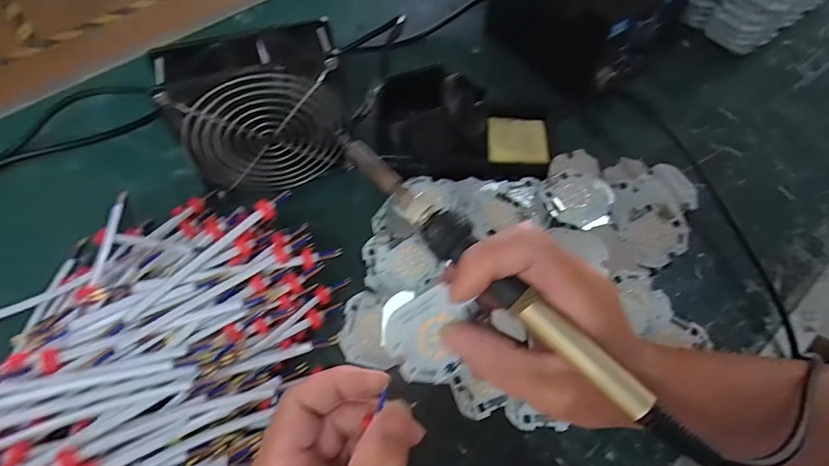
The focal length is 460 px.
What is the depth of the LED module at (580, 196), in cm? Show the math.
Opposite edges: (537, 195), (614, 195)
Real size ≈ 6.0 cm
Size in the image = 614 − 537 = 77 px
Depth = focal length × real size / size in the image = 460 × 6.0 / 77 = 35.8 cm
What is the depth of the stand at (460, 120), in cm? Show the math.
Opposite edges: (374, 121), (548, 121)
Real size ≈ 13.8 cm
Size in the image = 548 − 374 = 174 px
Depth = focal length × real size / size in the image = 460 × 13.8 / 174 = 36.5 cm
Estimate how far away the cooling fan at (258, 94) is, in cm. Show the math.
Opposite edges: (161, 116), (344, 84)
Real size ≈ 13.7 cm
Size in the image = √((344 − 161)² + (116 − 84)²) = 186 px
Depth = focal length × real size / size in the image = 460 × 13.7 / 186 = 33.9 cm
